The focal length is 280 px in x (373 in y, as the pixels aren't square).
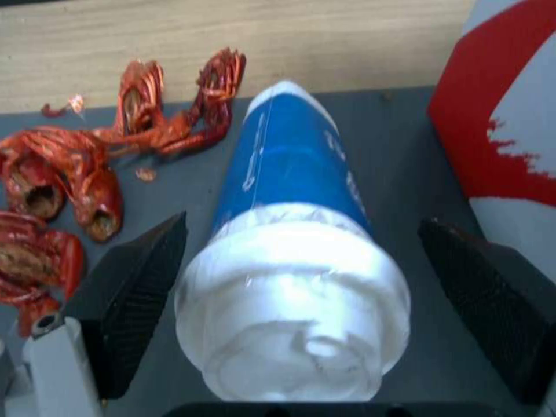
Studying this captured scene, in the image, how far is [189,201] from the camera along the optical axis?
0.202m

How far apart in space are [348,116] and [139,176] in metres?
0.171

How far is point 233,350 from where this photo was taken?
3.67 inches

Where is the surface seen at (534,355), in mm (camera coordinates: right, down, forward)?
(66, 28, 72)

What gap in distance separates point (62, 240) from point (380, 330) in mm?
178

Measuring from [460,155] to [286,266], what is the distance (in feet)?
0.512

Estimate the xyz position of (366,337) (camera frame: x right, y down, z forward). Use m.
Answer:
(0.030, 0.033, 0.095)

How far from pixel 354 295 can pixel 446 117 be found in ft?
0.512

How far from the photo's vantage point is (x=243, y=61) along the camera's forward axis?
0.236 m

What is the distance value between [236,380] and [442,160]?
0.642 feet

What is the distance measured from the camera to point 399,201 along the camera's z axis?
0.199 meters

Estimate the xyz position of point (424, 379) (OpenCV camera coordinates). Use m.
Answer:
(0.078, 0.069, 0.150)

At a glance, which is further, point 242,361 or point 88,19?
point 88,19

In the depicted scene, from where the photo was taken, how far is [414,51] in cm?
27.4

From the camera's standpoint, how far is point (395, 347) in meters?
0.112

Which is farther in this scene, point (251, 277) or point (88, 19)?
point (88, 19)

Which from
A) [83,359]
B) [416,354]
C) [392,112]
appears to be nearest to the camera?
[83,359]

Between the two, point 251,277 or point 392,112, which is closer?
point 251,277

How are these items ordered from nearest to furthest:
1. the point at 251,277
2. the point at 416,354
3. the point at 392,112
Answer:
the point at 251,277 < the point at 416,354 < the point at 392,112

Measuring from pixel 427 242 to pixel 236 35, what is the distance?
0.824 feet

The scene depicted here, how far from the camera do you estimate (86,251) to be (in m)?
0.181

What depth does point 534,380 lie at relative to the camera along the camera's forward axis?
0.242ft

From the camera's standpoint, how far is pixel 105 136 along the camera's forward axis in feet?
0.651
